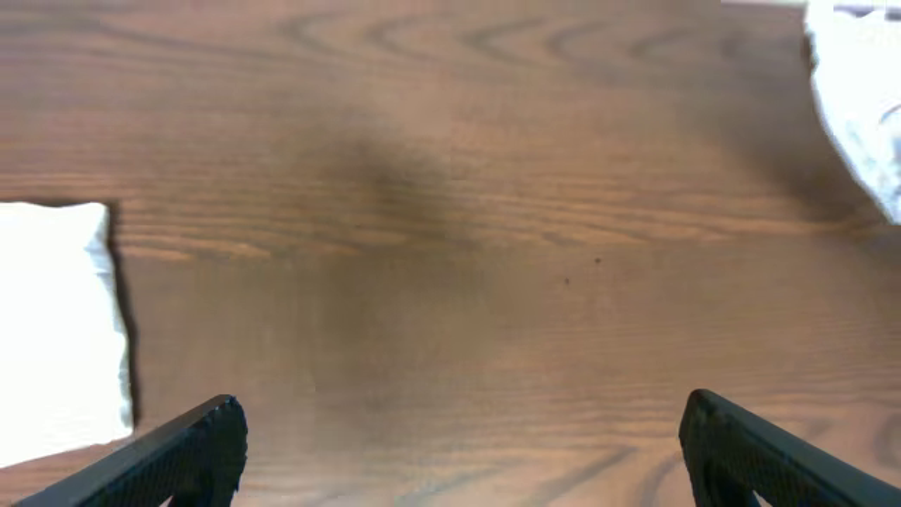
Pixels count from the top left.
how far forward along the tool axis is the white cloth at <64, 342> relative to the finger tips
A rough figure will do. 0.18 meters
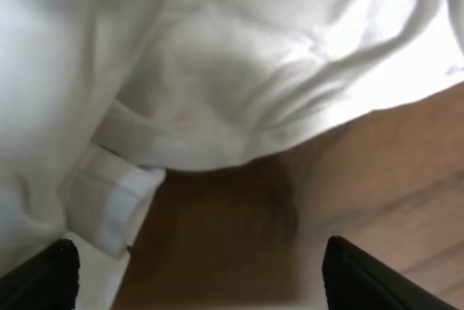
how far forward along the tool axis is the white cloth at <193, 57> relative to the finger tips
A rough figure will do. 0.04 meters
